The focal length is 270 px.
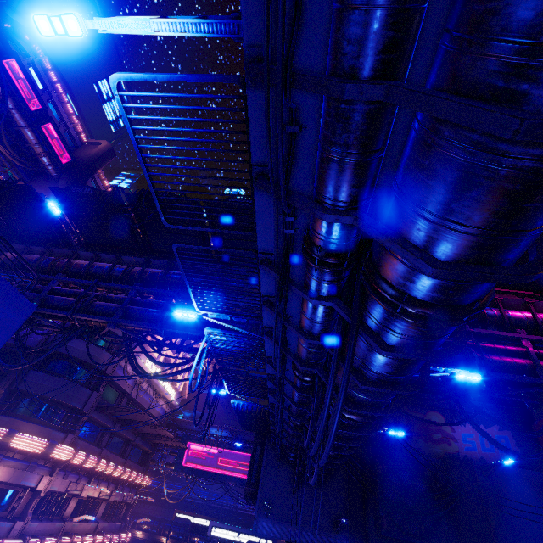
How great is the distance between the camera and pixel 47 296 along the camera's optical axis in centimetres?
1555

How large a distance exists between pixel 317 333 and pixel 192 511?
63.3 m

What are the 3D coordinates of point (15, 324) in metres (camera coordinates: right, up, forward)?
(-11.39, -2.36, 12.09)

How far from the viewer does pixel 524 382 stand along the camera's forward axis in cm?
1165

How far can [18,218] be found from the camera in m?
17.0

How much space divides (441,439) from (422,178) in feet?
88.4

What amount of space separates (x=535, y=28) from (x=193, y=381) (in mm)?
86170

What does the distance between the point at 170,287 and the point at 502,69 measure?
16120 millimetres

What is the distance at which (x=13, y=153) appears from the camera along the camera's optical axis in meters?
40.3

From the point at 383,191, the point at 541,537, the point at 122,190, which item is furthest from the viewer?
the point at 541,537

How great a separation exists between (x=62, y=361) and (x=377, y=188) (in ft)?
85.5

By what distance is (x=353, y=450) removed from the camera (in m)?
10.3

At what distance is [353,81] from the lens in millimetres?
2662

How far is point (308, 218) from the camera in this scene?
5195 millimetres

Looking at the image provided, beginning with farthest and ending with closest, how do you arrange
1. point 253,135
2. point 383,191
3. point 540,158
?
point 383,191
point 253,135
point 540,158

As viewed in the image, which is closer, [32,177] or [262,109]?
[262,109]

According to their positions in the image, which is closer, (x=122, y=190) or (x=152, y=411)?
(x=122, y=190)

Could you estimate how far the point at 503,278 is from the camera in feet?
9.76

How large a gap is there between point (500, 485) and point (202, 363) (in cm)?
2236

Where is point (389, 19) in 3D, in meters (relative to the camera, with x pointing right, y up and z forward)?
(1.04, 2.22, 2.38)

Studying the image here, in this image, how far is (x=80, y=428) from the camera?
2048cm

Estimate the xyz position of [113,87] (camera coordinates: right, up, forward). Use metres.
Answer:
(-2.49, 2.89, 4.27)

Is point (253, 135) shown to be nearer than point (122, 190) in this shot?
Yes
